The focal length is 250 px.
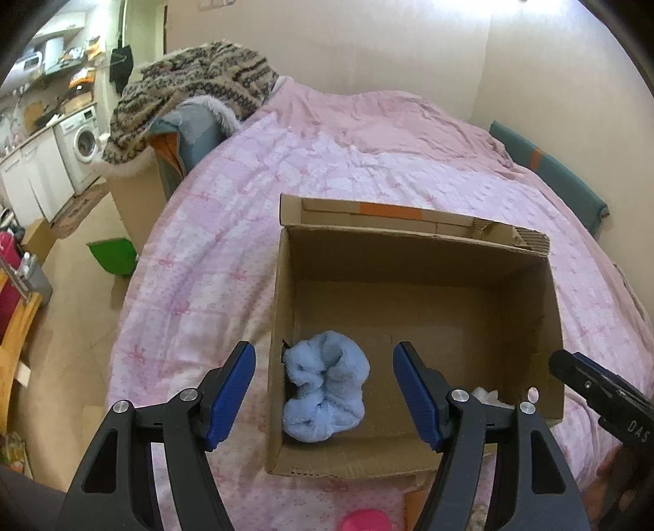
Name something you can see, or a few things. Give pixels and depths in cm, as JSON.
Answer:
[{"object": "open brown cardboard box", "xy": [413, 253], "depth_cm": 21.6}]

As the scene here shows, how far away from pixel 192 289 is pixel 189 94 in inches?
18.37

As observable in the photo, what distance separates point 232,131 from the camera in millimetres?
527

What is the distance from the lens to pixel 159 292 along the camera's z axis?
0.270 metres

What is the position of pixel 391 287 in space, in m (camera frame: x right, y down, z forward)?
(0.078, 0.011, 0.282)

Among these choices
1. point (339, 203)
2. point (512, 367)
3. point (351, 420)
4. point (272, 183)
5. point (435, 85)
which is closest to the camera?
point (351, 420)

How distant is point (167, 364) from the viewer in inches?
9.58

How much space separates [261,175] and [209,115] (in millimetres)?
198

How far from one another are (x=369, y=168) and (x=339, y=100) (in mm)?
784

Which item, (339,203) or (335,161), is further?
(335,161)

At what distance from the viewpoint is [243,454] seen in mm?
183

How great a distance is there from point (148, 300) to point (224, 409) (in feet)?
0.869

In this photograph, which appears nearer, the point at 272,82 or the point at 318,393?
the point at 318,393

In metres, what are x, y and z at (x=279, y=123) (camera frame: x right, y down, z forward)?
(-0.144, -0.499, 0.692)

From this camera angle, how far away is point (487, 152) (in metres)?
0.961

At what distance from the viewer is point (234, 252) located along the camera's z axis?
35.0 centimetres

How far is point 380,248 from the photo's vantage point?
210 mm

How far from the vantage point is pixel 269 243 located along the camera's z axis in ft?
1.237
